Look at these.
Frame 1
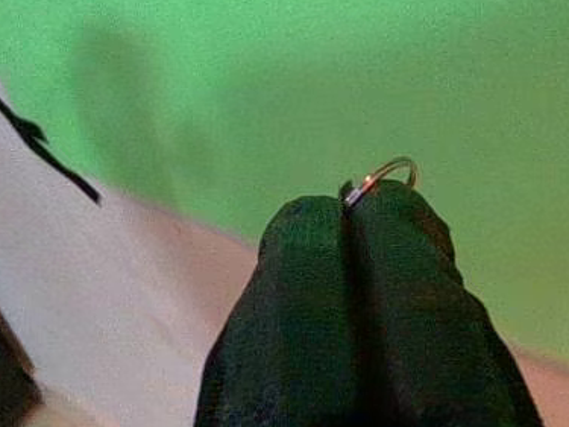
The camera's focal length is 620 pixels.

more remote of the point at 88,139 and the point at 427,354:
The point at 88,139.
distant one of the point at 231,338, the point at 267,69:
The point at 267,69.
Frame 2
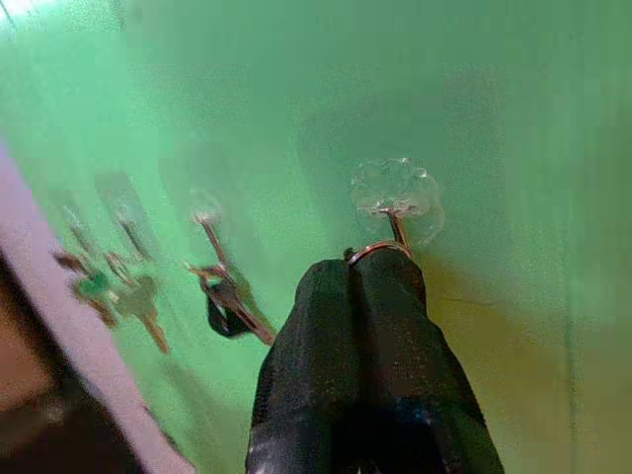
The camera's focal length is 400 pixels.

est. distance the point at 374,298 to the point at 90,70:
16.2 cm.
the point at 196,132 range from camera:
13.9 cm.
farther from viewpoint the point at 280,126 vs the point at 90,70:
The point at 90,70.
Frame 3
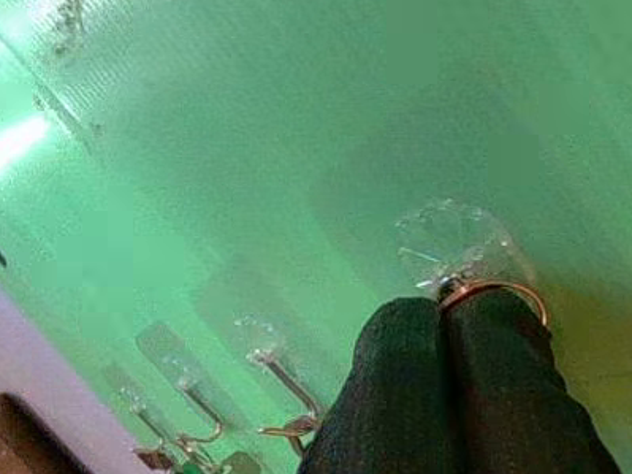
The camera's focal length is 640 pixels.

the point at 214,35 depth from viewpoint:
11.0 cm.
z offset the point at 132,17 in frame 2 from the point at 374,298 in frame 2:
5.4 cm.
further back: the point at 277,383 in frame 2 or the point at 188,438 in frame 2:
The point at 188,438 in frame 2.
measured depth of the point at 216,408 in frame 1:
6.4 cm.
